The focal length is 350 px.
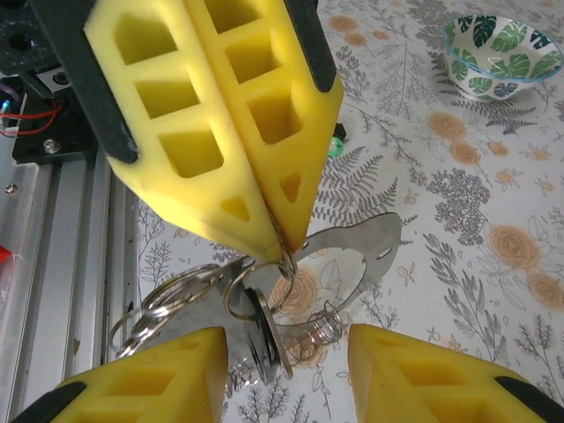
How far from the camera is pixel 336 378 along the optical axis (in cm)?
23.0

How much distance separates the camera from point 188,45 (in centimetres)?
6.7

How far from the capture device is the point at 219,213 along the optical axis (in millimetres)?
70

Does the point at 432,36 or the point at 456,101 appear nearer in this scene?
the point at 456,101

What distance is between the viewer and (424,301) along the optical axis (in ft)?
0.858

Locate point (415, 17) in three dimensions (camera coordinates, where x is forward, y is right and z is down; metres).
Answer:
(0.491, 0.189, -0.280)

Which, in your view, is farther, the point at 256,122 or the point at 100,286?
the point at 100,286

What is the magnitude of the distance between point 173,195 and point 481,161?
356mm

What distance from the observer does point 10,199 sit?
291 mm

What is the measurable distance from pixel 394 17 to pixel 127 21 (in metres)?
0.521

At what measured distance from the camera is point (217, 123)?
68 millimetres

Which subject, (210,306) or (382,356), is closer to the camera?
(382,356)

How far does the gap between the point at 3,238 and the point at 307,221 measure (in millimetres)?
302

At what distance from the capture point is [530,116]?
385mm

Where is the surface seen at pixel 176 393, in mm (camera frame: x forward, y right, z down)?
(60, -19, 32)

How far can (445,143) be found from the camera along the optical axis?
355mm
